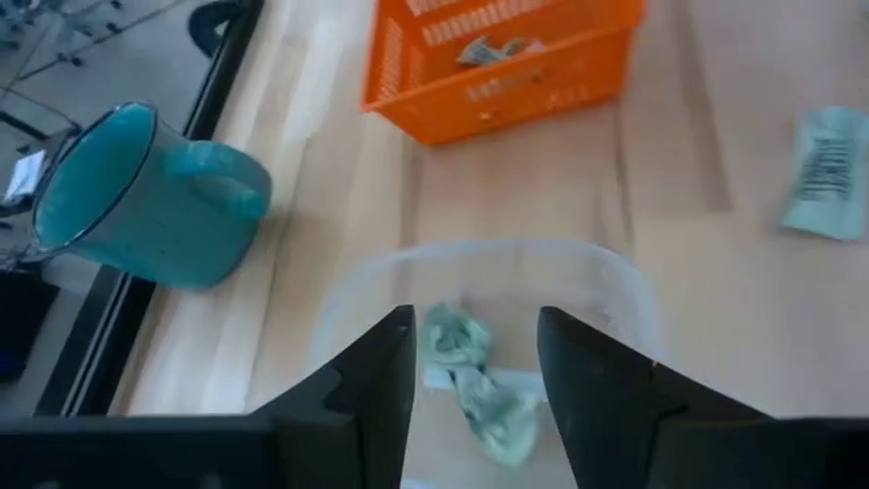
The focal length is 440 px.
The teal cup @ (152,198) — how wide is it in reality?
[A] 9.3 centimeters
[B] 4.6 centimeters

[A]

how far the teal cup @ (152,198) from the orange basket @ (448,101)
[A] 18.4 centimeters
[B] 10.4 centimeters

[A]

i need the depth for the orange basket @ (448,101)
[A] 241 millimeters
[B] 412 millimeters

[A]

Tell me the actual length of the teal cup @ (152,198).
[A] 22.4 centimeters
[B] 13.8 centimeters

[B]

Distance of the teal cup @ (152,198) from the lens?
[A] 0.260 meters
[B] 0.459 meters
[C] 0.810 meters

[A]

